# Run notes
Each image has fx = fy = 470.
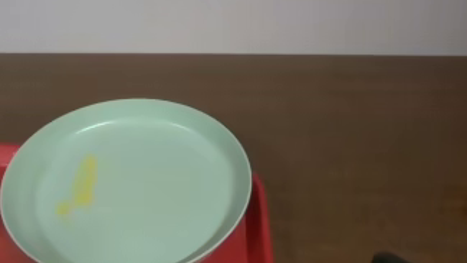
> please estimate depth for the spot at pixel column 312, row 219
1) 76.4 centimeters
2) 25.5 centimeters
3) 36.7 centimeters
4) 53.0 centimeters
3) 36.7 centimeters
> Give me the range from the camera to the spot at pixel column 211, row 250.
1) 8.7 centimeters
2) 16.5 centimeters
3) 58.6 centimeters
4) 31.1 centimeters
4) 31.1 centimeters
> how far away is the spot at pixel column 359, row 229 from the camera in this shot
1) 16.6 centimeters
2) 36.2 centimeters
2) 36.2 centimeters
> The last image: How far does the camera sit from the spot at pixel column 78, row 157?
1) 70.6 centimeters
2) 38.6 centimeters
2) 38.6 centimeters
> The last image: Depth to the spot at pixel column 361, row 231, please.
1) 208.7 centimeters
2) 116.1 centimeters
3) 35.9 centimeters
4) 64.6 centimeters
3) 35.9 centimeters
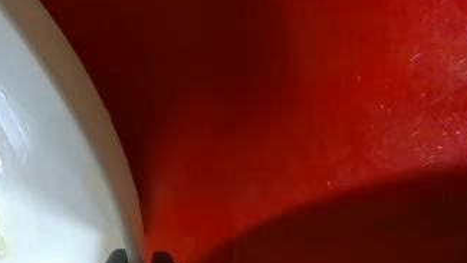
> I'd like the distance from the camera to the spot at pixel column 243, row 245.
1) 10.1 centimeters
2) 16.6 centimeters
1) 10.1 centimeters
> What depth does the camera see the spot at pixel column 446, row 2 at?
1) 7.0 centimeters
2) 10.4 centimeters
1) 7.0 centimeters
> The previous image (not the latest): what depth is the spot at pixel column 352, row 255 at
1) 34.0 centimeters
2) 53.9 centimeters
1) 34.0 centimeters
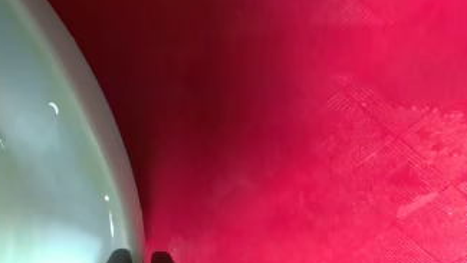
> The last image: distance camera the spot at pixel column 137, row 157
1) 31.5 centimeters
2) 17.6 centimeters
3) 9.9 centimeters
3) 9.9 centimeters
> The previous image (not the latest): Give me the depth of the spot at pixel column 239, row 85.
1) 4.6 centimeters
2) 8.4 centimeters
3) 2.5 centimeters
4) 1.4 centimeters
2) 8.4 centimeters
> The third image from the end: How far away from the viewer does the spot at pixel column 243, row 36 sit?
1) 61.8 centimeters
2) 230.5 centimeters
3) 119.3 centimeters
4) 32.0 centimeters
1) 61.8 centimeters
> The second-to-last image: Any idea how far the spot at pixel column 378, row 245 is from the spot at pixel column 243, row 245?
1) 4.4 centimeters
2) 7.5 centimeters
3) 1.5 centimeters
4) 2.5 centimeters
4) 2.5 centimeters
